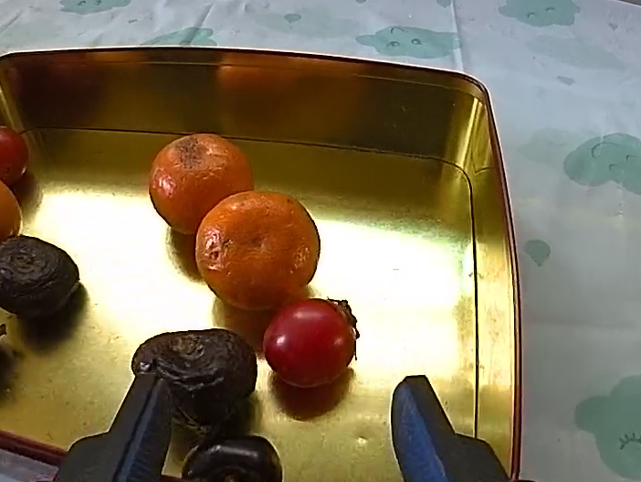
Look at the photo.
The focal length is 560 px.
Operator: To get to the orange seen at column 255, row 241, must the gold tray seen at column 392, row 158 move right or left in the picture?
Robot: left
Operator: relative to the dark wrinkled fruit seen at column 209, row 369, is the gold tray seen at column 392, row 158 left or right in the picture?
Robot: right
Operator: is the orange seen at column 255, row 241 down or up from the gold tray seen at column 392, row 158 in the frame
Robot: down
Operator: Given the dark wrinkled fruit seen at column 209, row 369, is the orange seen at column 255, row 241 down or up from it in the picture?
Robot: up
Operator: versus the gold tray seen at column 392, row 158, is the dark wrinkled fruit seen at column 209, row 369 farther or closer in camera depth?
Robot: closer
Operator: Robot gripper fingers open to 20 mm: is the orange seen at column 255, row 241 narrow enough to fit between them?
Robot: no
